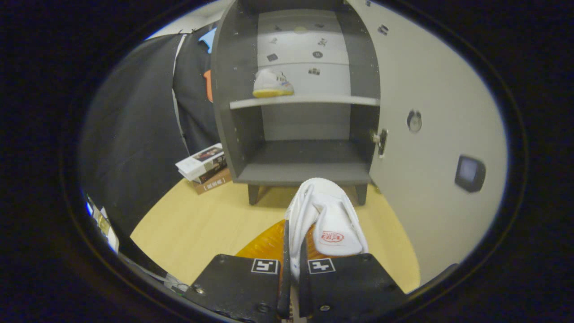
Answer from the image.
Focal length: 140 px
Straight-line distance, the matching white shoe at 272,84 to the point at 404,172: 31.9 cm.
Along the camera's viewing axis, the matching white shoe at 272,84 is 25.8 cm out.
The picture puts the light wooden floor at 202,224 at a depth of 34.0 cm.
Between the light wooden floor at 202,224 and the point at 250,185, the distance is 21.7 cm.
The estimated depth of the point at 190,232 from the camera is 30.1 cm.
